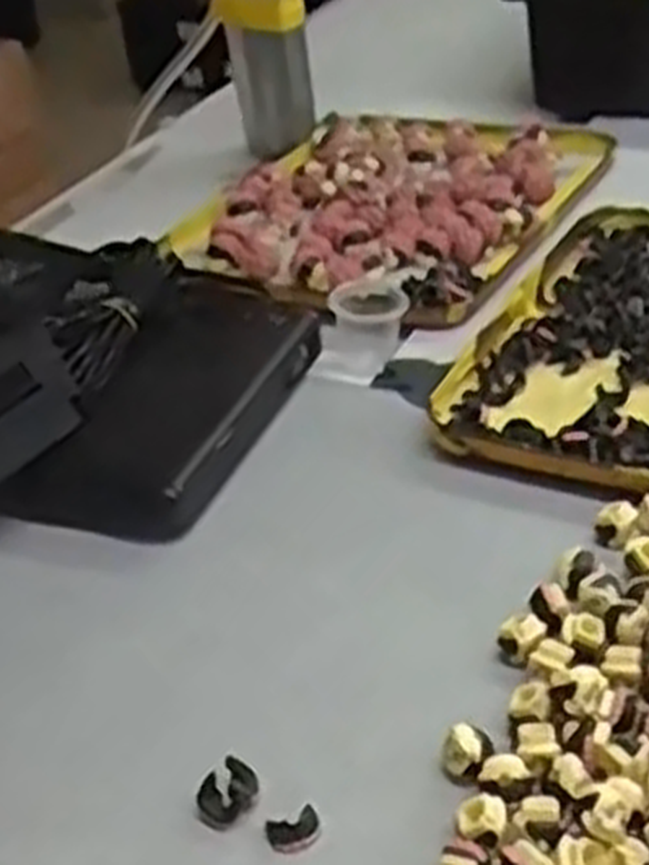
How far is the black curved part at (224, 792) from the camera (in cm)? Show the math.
Edges: (199, 819), (252, 768)
Actual size ≈ 2.3 cm
Apparent size = √((252 − 199)² + (819 − 768)²) = 74 px
Focal length ≈ 1270 px
Distance from the camera = focal length × actual size / apparent size = 1270 × 2.3 / 74 = 39.5 cm
